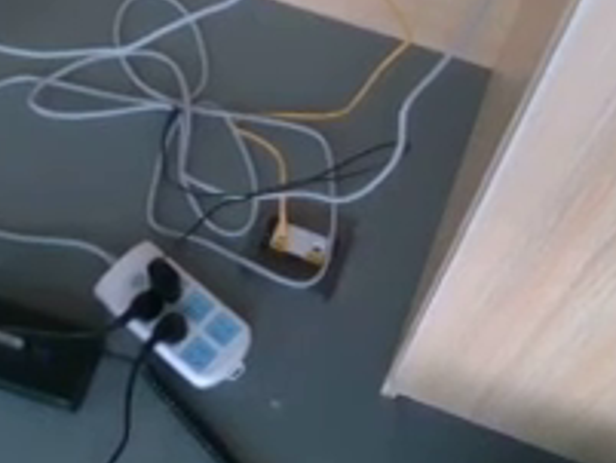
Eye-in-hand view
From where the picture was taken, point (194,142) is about 114.5 centimeters away.
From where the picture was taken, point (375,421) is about 104.2 centimeters away.
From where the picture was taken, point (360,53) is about 122.0 centimeters away.
